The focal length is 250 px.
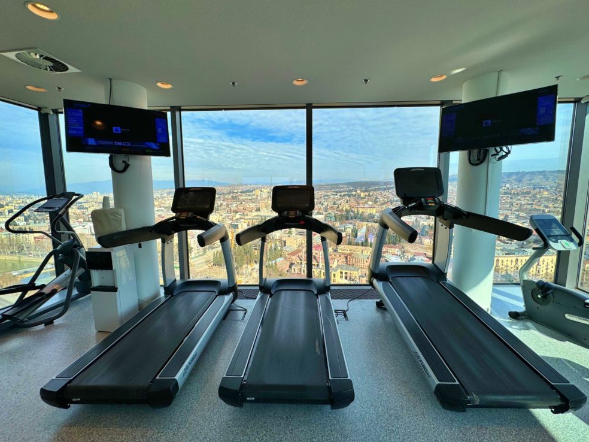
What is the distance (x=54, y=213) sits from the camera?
144 inches

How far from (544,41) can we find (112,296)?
4.97 meters

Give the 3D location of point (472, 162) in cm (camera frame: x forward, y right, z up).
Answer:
(303, 217, 72)

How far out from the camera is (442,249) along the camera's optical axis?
10.8ft

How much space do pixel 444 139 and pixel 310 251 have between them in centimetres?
237

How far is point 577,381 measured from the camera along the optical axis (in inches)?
83.7

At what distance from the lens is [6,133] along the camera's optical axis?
11.1 feet

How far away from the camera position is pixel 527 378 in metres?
1.79

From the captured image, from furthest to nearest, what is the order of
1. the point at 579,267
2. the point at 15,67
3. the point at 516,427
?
the point at 579,267 > the point at 15,67 > the point at 516,427

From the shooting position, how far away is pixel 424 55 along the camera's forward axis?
7.80ft

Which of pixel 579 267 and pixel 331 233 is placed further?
pixel 579 267

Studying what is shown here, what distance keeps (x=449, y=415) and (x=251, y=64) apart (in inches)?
136

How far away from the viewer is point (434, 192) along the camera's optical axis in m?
2.95

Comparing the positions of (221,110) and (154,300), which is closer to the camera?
(154,300)

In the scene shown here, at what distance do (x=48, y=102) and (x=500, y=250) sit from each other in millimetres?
6994

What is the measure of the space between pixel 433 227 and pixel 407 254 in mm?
617

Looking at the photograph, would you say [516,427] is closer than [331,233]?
Yes

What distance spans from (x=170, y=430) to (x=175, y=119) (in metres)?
3.76

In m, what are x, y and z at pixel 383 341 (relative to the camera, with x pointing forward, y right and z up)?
(2.67, 0.95, -1.29)

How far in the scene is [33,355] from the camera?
244 cm

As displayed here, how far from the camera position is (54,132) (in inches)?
154

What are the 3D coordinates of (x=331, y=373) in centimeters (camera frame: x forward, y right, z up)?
(185, 28, -113)

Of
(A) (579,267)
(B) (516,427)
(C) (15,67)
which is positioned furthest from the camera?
(A) (579,267)
